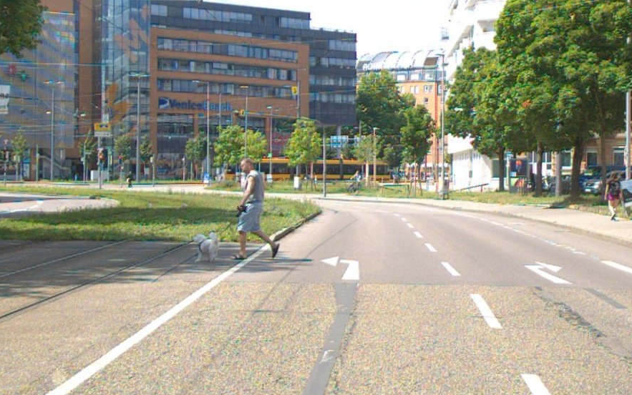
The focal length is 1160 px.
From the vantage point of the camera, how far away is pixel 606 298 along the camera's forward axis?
14461mm

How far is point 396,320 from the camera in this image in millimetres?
12065

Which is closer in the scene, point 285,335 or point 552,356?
point 552,356

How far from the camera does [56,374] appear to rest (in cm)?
905

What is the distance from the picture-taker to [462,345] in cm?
1041

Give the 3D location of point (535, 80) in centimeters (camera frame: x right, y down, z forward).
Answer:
(978, -498, 5101)

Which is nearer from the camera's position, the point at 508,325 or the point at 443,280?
the point at 508,325

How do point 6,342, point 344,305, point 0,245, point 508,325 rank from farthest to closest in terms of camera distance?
point 0,245, point 344,305, point 508,325, point 6,342

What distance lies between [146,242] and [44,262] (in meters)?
4.73

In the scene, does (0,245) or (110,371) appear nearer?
(110,371)

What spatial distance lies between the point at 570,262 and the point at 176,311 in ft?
34.3

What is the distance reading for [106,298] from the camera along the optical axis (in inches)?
554

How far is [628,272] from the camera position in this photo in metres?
19.4

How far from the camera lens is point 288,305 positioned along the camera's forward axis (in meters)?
13.4

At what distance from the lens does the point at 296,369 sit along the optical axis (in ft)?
30.4

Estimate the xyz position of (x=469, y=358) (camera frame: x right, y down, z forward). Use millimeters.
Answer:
(1310, 1313, 9848)

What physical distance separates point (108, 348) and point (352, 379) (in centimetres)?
250

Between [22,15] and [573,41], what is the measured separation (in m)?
22.9

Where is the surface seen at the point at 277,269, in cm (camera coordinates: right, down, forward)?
(-59, 106, 1810)

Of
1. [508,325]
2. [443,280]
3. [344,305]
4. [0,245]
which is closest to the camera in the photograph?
[508,325]

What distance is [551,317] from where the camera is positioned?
1262 cm

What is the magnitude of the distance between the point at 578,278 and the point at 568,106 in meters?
30.8

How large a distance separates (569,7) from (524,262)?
29550mm
